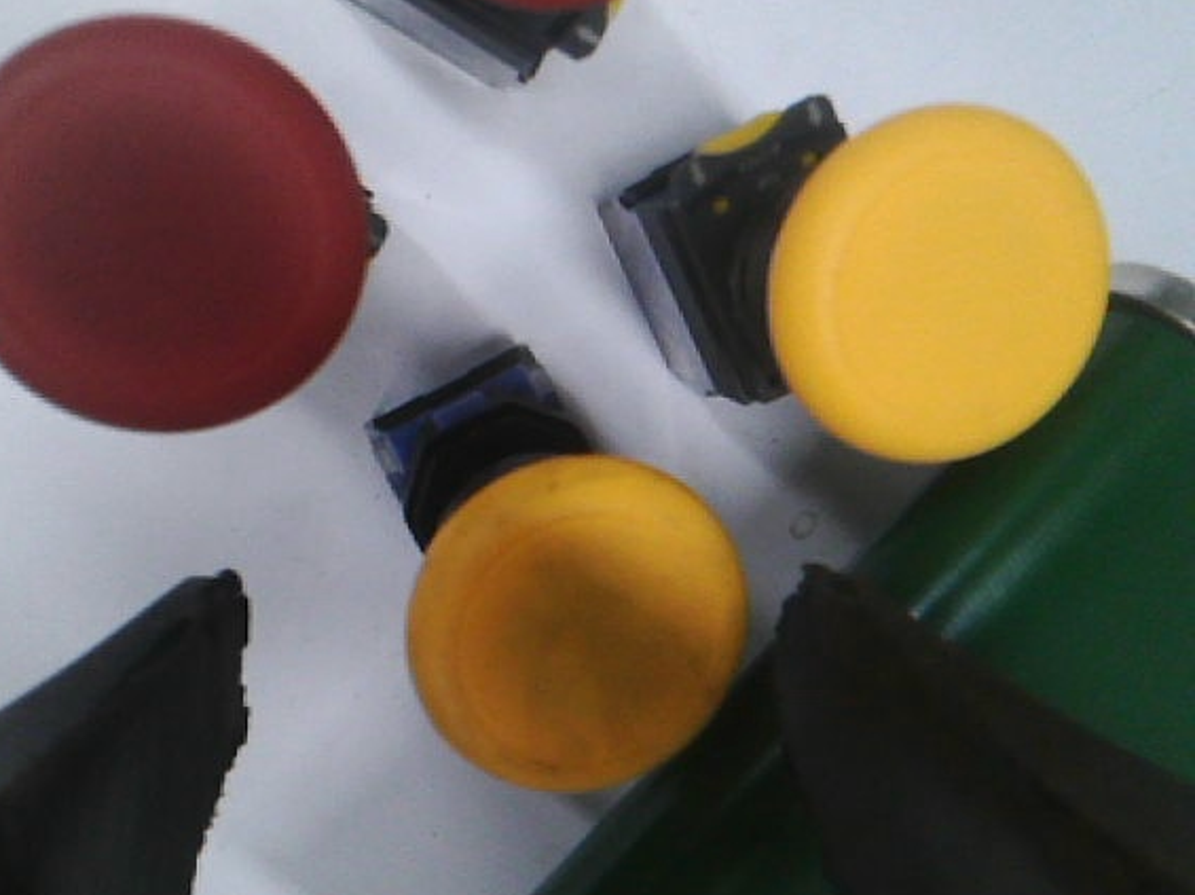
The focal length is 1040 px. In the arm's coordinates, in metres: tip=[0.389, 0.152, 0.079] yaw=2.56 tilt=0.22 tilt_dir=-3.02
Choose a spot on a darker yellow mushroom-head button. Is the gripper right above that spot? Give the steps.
Darker yellow mushroom-head button: at (576, 618)
Going straight down, the gripper lands at: (516, 706)
Error right in the image ≈ 0.005 m
Error up in the image ≈ 0.012 m
Image right, in the arm's axes = (cos(yaw), sin(yaw)) = (cos(2.56), sin(2.56)) = (-0.836, 0.549)
Image up, in the arm's axes = (-sin(yaw), cos(yaw)) = (-0.549, -0.836)
Move = error right · image right + error up · image up = 0.005 · (-0.836, 0.549) + 0.012 · (-0.549, -0.836) = (-0.011, -0.007) m
New position = tip + move = (0.389, 0.152) + (-0.011, -0.007) = (0.378, 0.145) m
Length of the move = √((-0.011)² + (-0.007)²) = 0.013 m
Lined up (within 0.02 m)? 0.013 < 0.02, so yes
